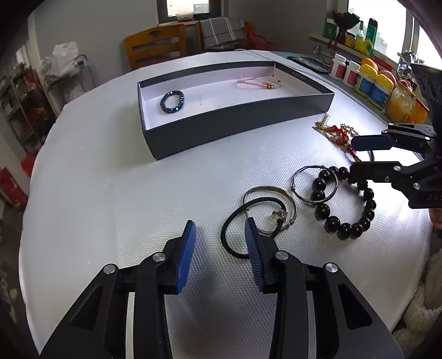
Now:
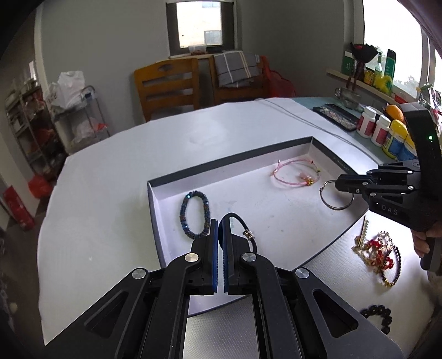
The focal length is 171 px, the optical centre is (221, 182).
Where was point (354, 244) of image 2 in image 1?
[315, 125]
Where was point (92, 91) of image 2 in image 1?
[84, 59]
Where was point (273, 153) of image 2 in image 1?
[240, 69]
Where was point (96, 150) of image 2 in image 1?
[93, 92]
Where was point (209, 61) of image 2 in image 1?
[196, 26]
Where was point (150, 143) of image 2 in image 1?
[140, 78]
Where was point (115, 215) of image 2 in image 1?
[108, 117]
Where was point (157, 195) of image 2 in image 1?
[144, 96]
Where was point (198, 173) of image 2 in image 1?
[177, 77]
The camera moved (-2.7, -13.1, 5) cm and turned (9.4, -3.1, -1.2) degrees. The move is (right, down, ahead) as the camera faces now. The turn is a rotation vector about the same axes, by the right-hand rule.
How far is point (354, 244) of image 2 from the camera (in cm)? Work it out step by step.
Same point in image 1: (315, 125)
Lens distortion: too large to triangulate
Depth by eye ~ 16.8 cm
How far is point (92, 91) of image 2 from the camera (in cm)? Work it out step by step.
Same point in image 1: (84, 59)
Lens distortion: too large to triangulate
Depth by eye ~ 69.9 cm
